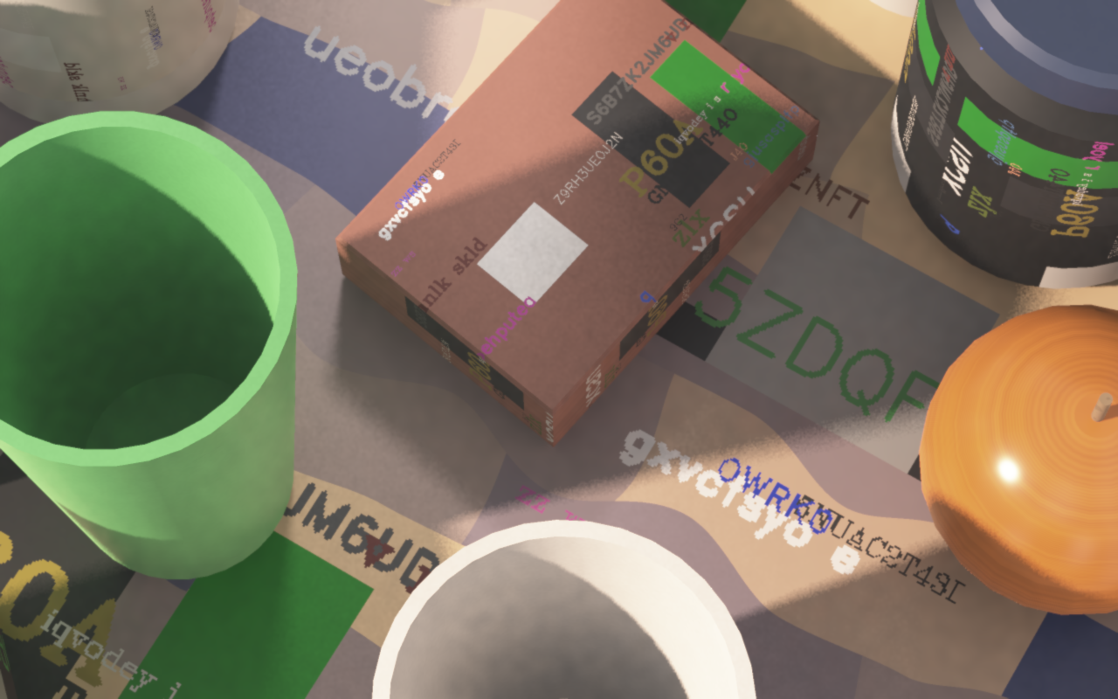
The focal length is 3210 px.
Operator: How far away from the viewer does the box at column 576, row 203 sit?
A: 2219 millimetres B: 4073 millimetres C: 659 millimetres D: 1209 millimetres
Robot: C
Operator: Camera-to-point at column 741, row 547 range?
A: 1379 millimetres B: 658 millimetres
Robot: B
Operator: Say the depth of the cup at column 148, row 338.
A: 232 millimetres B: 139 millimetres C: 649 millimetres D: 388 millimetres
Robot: C
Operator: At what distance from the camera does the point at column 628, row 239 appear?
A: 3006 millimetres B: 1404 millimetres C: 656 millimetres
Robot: C
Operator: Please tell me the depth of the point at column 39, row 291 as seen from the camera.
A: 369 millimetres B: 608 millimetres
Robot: B
